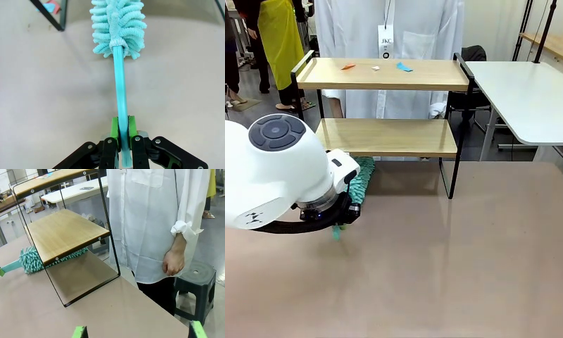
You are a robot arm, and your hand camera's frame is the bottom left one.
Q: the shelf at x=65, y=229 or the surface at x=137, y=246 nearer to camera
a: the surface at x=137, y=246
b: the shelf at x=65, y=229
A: b
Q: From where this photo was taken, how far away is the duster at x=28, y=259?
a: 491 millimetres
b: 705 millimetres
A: b
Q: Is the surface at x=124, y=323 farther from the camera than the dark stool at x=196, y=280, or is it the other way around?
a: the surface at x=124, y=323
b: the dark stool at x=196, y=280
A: b
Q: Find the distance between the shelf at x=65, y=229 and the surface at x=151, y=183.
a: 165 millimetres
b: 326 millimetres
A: b
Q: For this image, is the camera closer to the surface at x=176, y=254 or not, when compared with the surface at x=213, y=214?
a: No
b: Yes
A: b
